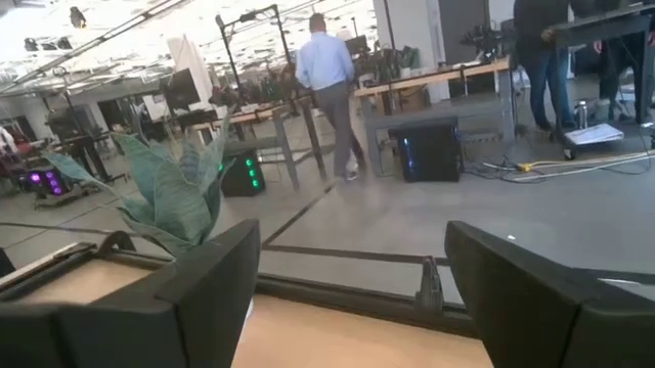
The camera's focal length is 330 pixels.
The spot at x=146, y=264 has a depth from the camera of 0.58 metres.
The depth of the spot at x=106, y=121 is 4.02 metres.
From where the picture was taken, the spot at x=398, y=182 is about 2.90 metres away.
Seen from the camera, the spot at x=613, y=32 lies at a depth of 2.39 metres.
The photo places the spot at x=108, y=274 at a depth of 0.60 metres.
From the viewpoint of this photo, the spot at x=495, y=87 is 2.71 metres away.
